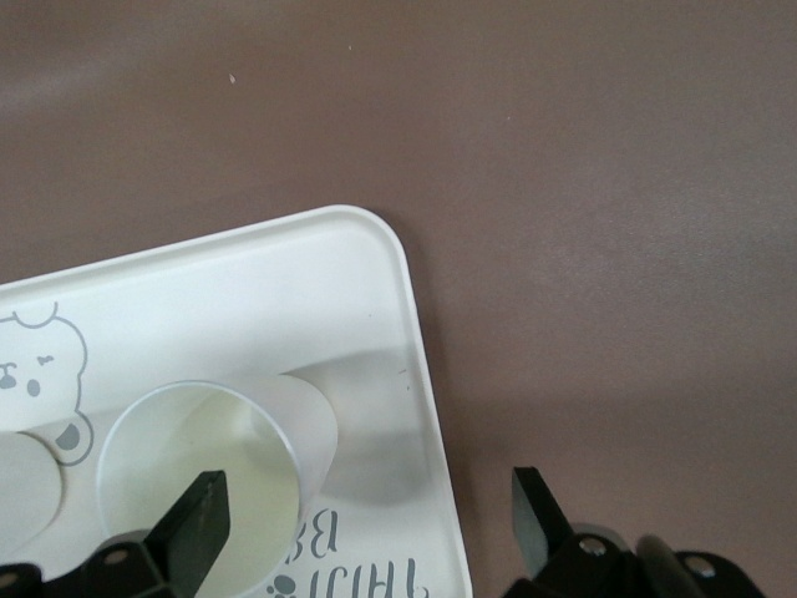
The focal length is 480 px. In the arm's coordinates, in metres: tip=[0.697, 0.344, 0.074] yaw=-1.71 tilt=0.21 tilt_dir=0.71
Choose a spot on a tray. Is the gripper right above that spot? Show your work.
Tray: at (303, 295)
Where the gripper would land: (402, 425)
Offset right in the picture ≈ -0.049 m
Offset up in the picture ≈ 0.065 m
Picture right, in the arm's axes = (cos(yaw), sin(yaw)) = (cos(-1.71), sin(-1.71)) = (-0.139, -0.990)
Picture up, in the arm's axes = (-sin(yaw), cos(yaw)) = (0.990, -0.139)
Move = offset right × picture right + offset up × picture up = -0.049 × (-0.139, -0.990) + 0.065 × (0.990, -0.139) = (0.071, 0.039) m
Target = tip + move = (0.697, 0.344) + (0.071, 0.039) = (0.768, 0.383) m
Length of the move = √(0.071² + 0.039²) = 0.081 m
Lined up (within 0.02 m)? 0.081 ≥ 0.02, so no
